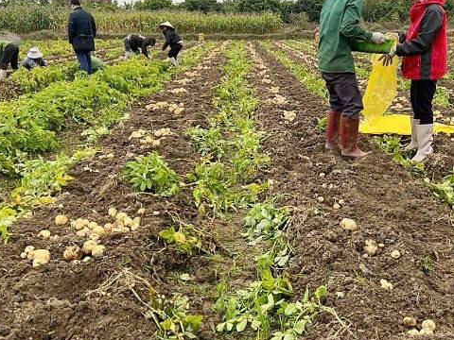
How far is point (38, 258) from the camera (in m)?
3.163
